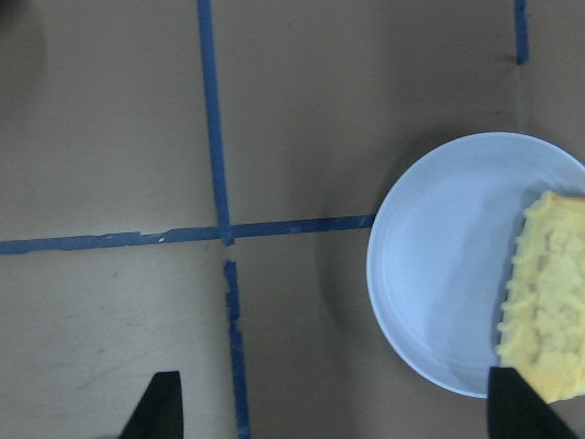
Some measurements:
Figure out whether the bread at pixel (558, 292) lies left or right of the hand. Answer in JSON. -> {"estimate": "right"}
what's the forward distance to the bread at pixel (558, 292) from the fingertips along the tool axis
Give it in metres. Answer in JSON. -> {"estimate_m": 0.213}
